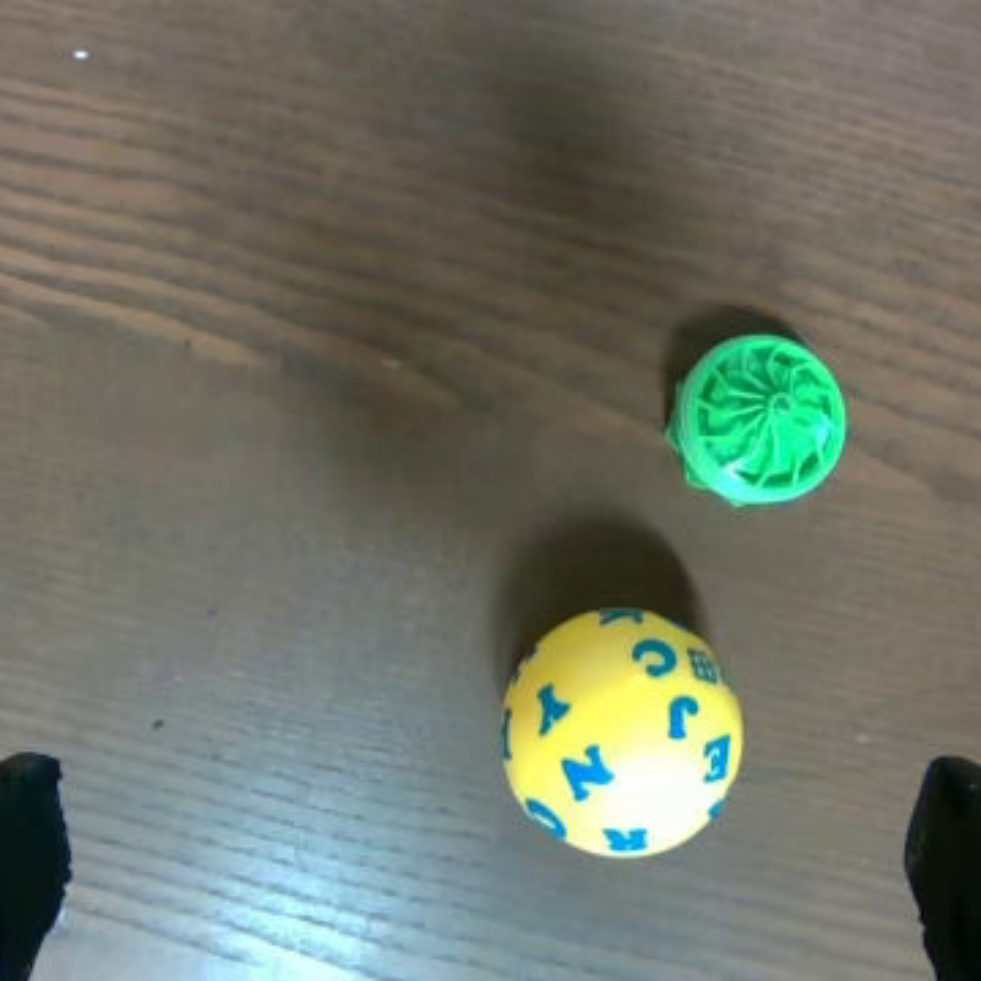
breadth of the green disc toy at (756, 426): 5.3 cm
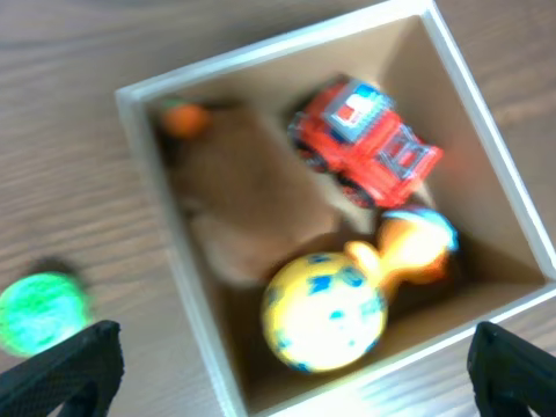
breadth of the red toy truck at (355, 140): 6.0 cm
